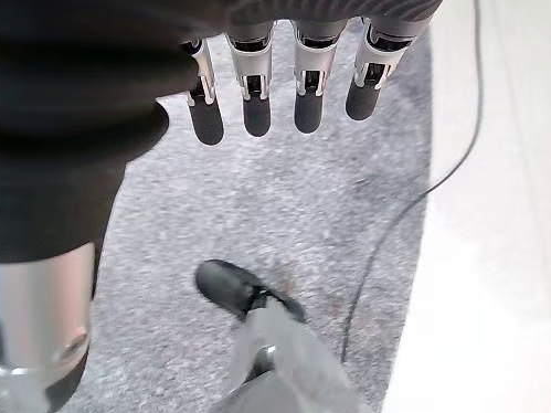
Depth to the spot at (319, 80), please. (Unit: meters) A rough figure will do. 0.16 meters.
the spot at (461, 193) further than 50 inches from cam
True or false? False.
